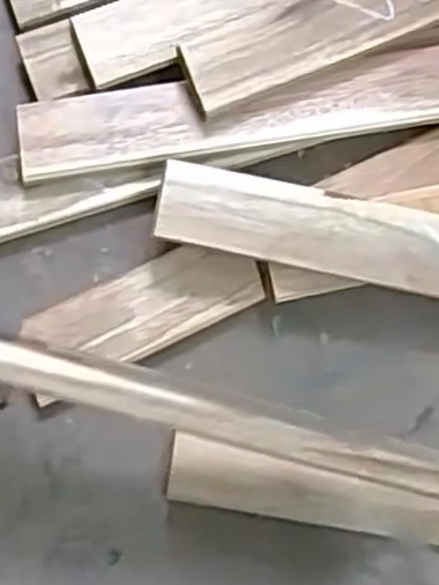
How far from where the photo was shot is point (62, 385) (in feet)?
1.343

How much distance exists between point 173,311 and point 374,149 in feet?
0.563

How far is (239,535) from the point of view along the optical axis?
20.93 inches

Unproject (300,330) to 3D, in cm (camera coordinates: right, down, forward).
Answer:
(5.0, 2.2, 56.0)

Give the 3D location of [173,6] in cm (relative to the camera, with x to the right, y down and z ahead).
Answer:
(-2.9, -18.5, 54.3)

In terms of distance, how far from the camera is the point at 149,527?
0.529 metres

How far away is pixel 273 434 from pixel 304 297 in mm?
132

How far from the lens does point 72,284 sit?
0.539 m

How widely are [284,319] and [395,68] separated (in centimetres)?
17.8

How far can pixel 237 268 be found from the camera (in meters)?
0.542

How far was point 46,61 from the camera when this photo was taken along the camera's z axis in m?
0.545

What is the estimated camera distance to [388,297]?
1.840ft

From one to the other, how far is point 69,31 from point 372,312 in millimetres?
264

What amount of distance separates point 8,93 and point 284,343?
9.49 inches

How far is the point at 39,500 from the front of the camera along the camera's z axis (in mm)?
523

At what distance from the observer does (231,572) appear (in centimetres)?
52.9

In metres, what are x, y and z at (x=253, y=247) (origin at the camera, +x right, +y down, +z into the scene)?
(0.019, -0.027, 0.510)
